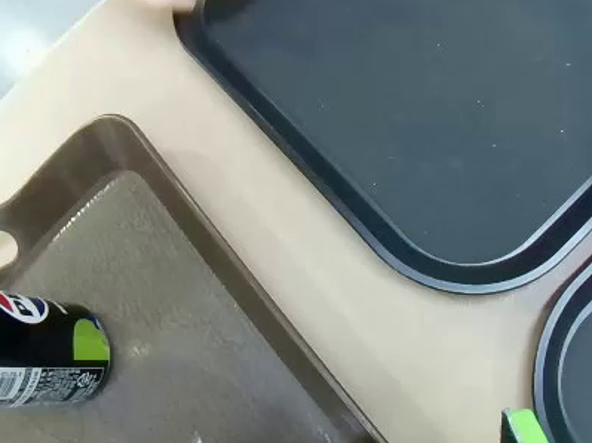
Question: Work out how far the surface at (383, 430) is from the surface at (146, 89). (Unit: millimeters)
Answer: It comes to 222 mm.

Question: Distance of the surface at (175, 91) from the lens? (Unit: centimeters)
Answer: Close to 29.1 cm.

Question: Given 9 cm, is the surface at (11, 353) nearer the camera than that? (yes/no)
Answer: no

